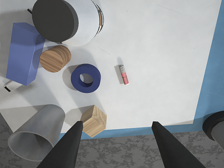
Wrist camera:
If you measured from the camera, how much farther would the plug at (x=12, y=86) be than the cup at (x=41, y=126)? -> ~4.0 centimetres
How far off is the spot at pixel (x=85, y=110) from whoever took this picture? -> ~32.2 centimetres
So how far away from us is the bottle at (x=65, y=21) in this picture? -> ~9.2 centimetres
